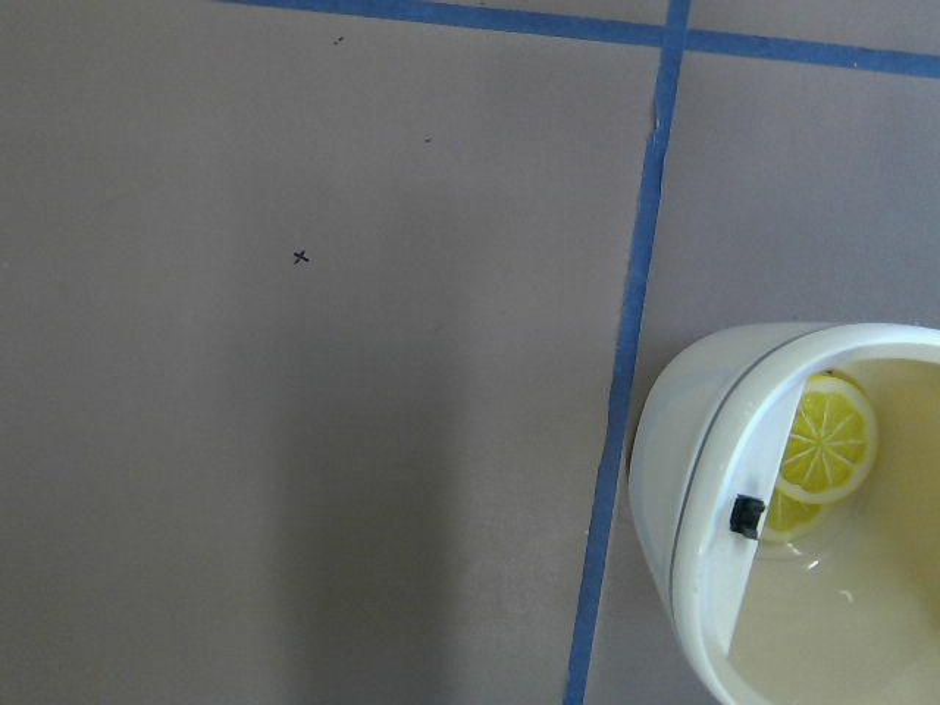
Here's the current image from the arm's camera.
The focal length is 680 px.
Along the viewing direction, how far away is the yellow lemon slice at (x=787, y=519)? 0.334 m.
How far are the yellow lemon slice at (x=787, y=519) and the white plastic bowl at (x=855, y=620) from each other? 0.052 m.
